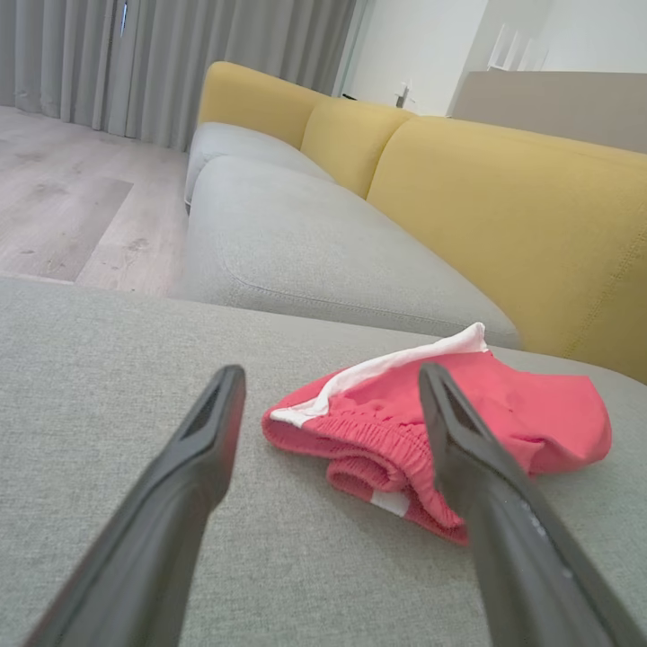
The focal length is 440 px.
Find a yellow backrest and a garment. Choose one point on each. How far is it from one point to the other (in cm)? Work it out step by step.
Yellow backrest: pixel (598, 236), depth ≈ 73.0 cm
Garment: pixel (350, 419), depth ≈ 22.7 cm
Gap across the image ≈ 49.3 cm
Depth gap = 73.0 - 22.7 = 50.3 cm
Straight-line distance = sqrt(gap across the image^2 + depth gap^2) = sqrt(49.3^2 + 50.3^2) = 70.4 cm
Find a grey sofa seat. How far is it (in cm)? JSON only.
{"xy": [79, 365], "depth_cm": 26.9}
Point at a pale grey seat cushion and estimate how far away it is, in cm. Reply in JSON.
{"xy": [298, 252], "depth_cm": 69.6}
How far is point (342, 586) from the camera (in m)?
0.20
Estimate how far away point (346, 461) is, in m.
0.23
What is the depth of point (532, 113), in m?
1.36
